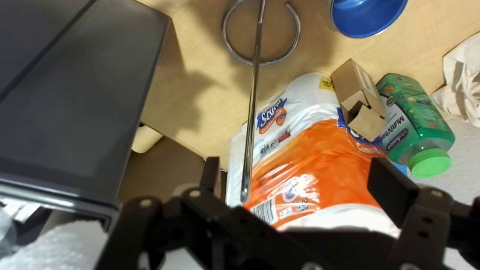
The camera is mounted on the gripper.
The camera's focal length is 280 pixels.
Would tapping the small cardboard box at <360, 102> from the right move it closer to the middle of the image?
yes
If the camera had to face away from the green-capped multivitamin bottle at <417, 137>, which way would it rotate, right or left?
left
